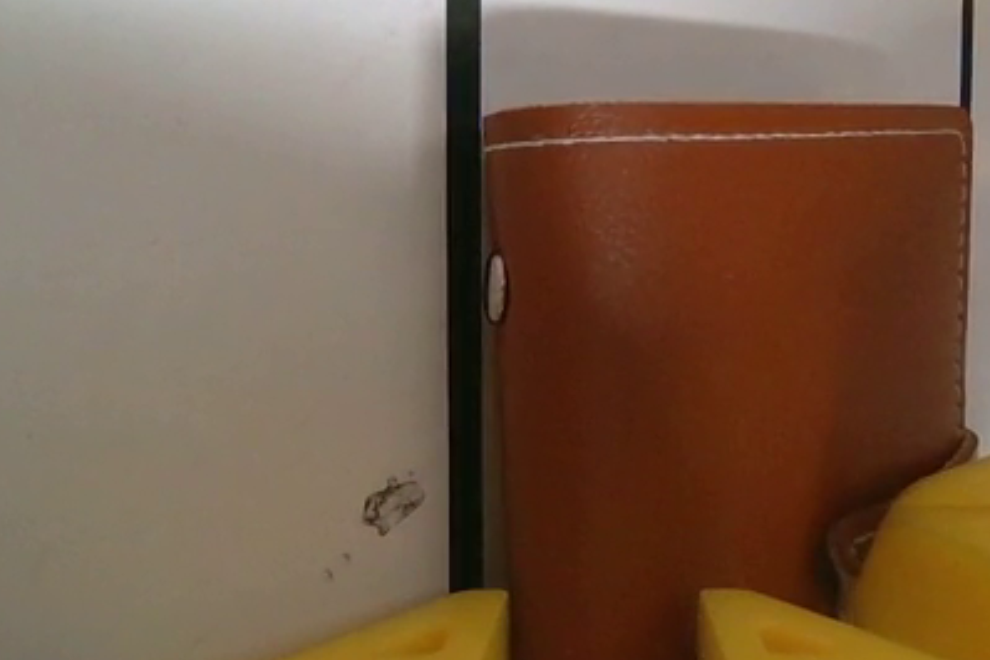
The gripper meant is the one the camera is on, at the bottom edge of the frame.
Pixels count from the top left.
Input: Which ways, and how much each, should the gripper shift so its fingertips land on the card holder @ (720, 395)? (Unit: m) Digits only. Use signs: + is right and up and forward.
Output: [0.011, 0.020, 0.011]
